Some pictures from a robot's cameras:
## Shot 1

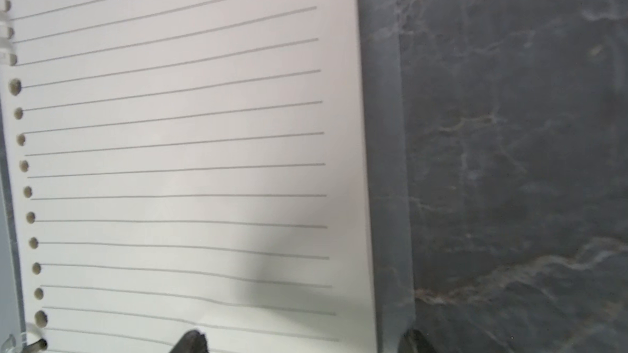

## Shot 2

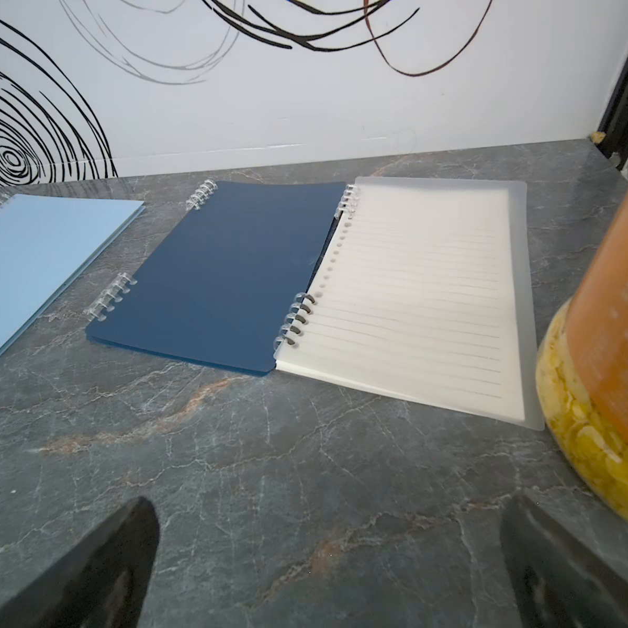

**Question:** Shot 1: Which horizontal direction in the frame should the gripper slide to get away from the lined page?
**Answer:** right

